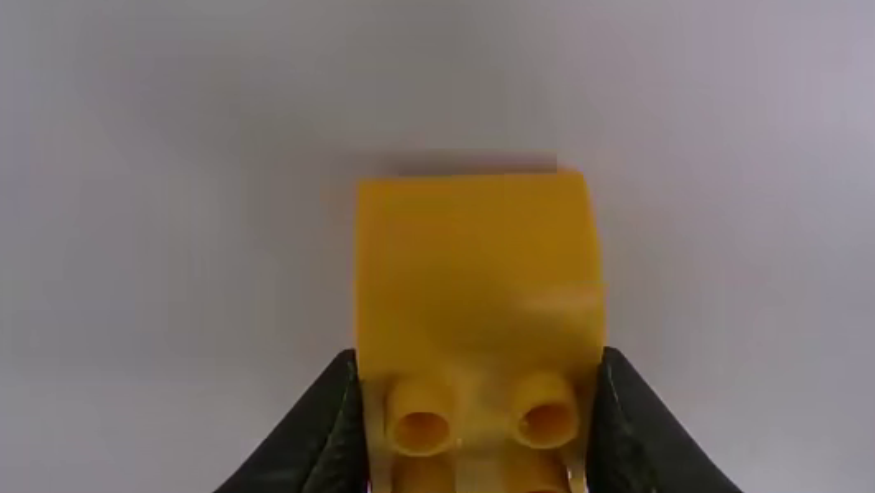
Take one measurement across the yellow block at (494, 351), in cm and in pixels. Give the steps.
Actual span ~ 3.1 cm
Opposite edges: (358, 357), (602, 347)
Span in pixels = sqrt((602 - 358)**2 + (357 - 347)**2) = 244 px
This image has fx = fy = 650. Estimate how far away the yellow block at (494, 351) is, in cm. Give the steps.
Distance = focal length * actual span / span in pixels = 650 * 3.1 / 244 = 8.3 cm
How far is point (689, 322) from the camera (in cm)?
11.0
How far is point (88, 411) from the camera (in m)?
0.114
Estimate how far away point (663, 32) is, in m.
0.089
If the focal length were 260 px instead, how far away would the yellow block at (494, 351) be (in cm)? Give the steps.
Distance = focal length * actual span / span in pixels = 260 * 3.1 / 244 = 3.3 cm
